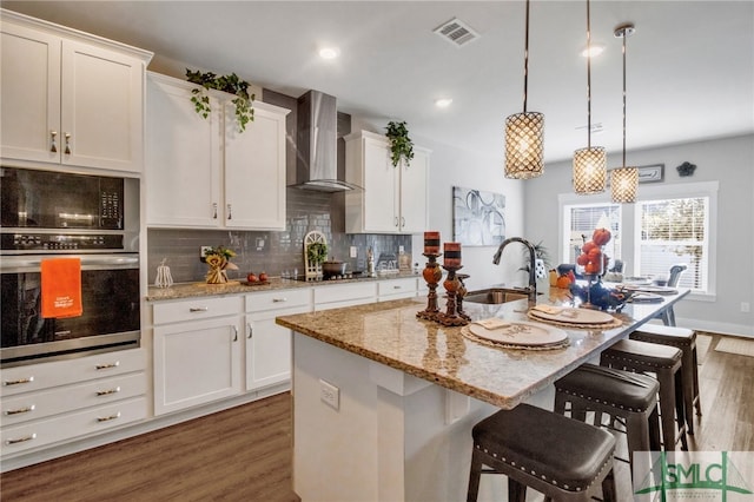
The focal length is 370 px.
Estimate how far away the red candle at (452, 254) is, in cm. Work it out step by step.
Endpoints: (453, 242), (453, 269)
Physical span ≈ 11.1 cm
Span in pixels = 269 - 242 = 27 px
Depth = focal length · physical span / span in pixels = 370 · 11.1 / 27 = 152.1 cm
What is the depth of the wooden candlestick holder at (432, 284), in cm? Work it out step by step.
Endpoints: (435, 255), (427, 320)
Physical span ≈ 28.0 cm
Span in pixels = √((435 - 427)² + (320 - 255)²) = 65 px
Depth = focal length · physical span / span in pixels = 370 · 28.0 / 65 = 159.4 cm
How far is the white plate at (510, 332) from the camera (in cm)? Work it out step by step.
Endpoints: (465, 328), (567, 335)
Physical span ≈ 36.9 cm
Span in pixels = √((567 - 465)² + (335 - 328)²) = 102 px
Depth = focal length · physical span / span in pixels = 370 · 36.9 / 102 = 133.9 cm
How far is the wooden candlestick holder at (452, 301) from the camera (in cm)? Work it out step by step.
Endpoints: (453, 269), (453, 326)
Physical span ≈ 24.0 cm
Span in pixels = 326 - 269 = 57 px
Depth = focal length · physical span / span in pixels = 370 · 24.0 / 57 = 155.8 cm
